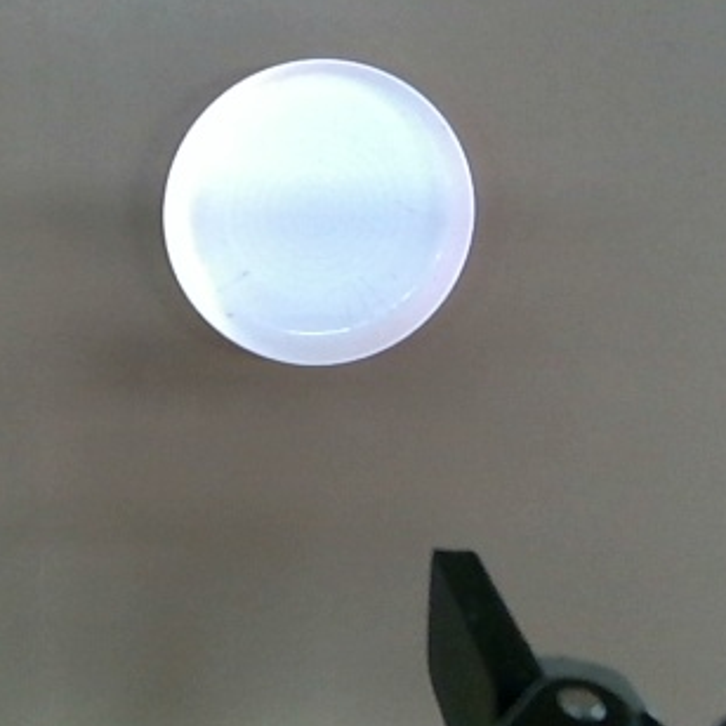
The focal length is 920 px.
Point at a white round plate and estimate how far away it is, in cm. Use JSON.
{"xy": [321, 189], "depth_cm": 55.5}
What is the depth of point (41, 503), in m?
0.60
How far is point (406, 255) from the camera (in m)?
0.56
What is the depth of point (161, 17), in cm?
53.5
